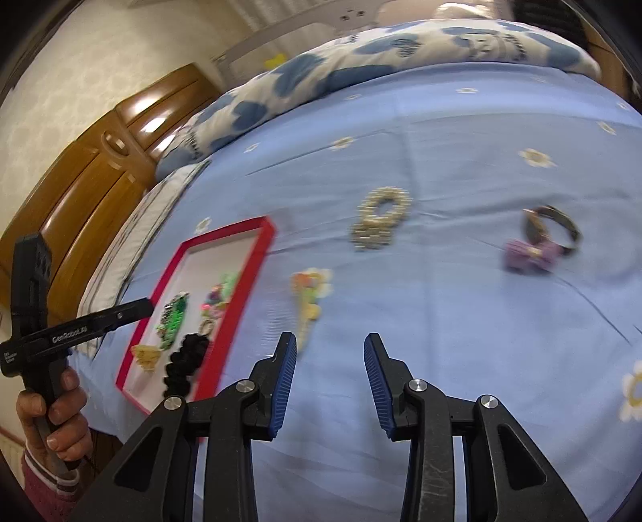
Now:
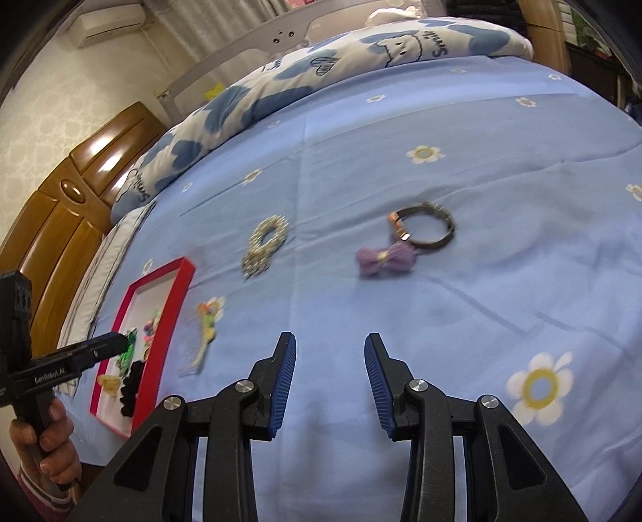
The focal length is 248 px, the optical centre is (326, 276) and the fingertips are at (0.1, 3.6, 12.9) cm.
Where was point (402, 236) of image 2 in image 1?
[544, 235]
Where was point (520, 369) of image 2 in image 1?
[628, 373]
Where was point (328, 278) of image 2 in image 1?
[470, 265]
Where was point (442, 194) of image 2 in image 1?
[561, 202]
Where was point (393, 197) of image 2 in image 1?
[520, 194]
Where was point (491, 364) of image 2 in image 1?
[611, 367]
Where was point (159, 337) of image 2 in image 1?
[233, 308]
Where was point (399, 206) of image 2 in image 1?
[528, 205]
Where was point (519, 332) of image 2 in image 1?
[627, 342]
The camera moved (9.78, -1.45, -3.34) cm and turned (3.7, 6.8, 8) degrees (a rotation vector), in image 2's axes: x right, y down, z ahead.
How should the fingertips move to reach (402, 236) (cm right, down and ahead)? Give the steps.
Same point in image 1: (544, 235)
Lens distortion: too large to triangulate
Estimated depth ≈ 20.6 cm
Right of the camera ≈ 6.6 cm
Down from the camera ≈ -3.4 cm
Offset = (right, down, depth) - fingertips = (6.6, -3.4, 20.6) - (0.1, 3.6, 12.9) = (6.5, -7.0, 7.7) cm
Is that point where the fingertips would close? no
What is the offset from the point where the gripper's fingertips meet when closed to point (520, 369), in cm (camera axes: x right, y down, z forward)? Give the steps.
Same point in image 1: (628, 373)
Lens distortion: too large to triangulate
Estimated depth ≈ 11.3 cm
Right of the camera ≈ 12.3 cm
Down from the camera ≈ 5.9 cm
Offset = (right, down, depth) - fingertips = (12.3, 5.9, 11.3) - (0.1, 3.6, 12.9) = (12.2, 2.3, -1.6) cm
Is that point where the fingertips would close? no
